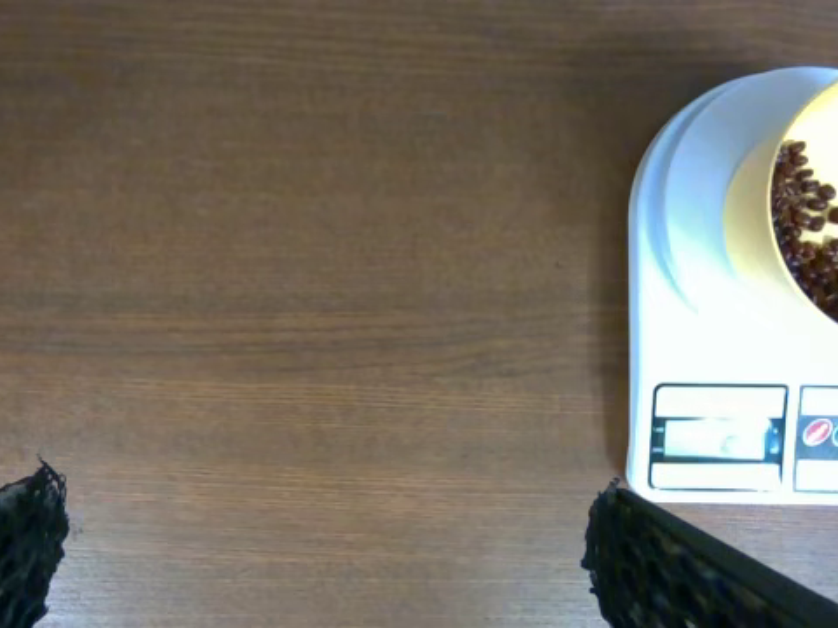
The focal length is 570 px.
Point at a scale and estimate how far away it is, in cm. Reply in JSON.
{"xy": [760, 377], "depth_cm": 28.4}
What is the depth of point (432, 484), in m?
0.30
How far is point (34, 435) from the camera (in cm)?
30.8
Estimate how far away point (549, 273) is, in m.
0.31
